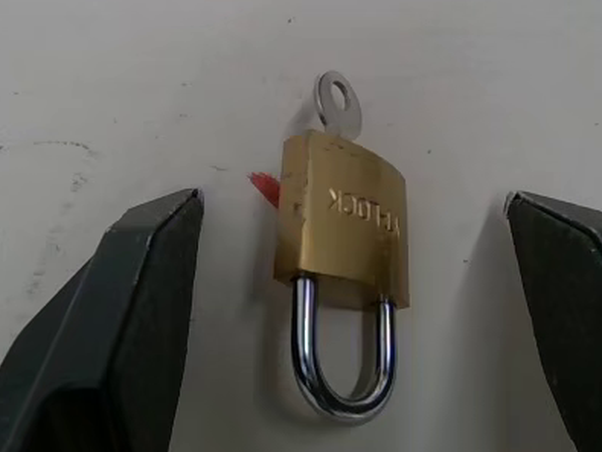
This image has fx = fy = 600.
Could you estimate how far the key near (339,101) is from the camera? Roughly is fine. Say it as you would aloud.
Eleven centimetres

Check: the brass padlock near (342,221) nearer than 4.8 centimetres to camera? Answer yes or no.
No

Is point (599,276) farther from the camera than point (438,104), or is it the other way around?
Point (438,104)

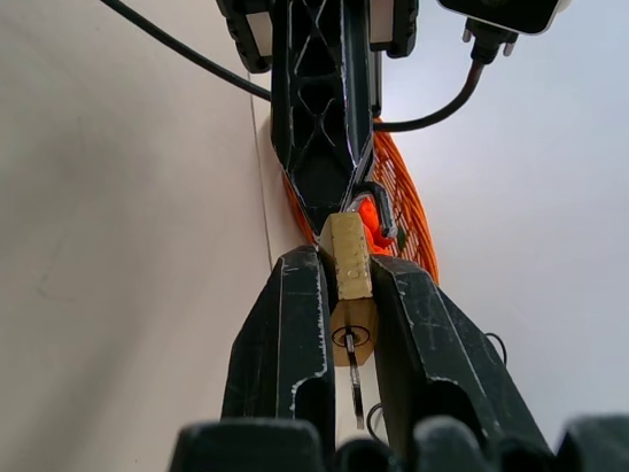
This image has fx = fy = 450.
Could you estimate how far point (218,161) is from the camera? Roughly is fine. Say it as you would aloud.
Thirty-five centimetres

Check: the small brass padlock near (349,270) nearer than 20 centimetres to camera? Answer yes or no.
Yes

